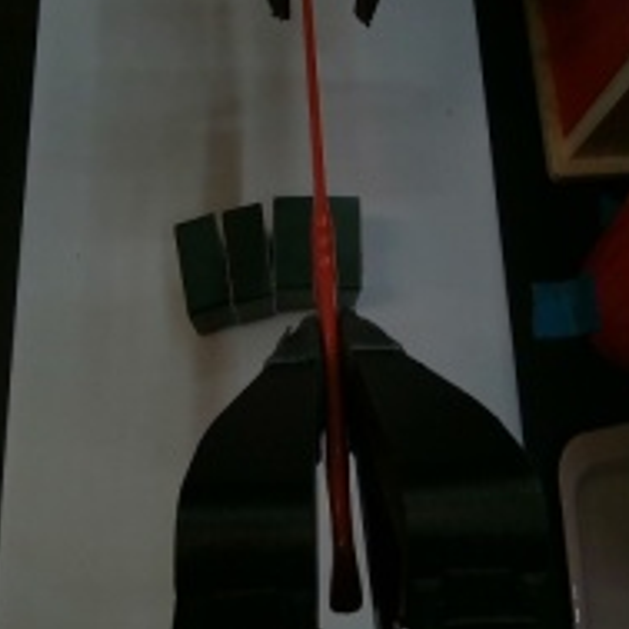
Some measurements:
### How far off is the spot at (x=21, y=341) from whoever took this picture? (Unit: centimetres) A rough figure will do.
28 centimetres.

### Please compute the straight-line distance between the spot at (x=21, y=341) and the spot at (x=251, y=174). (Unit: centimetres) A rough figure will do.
14 centimetres.

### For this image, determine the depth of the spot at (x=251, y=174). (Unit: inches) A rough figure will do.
12 inches.

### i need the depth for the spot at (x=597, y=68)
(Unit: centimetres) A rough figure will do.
26 centimetres.

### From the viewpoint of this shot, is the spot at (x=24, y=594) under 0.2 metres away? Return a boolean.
False

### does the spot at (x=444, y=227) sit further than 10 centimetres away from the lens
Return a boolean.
True

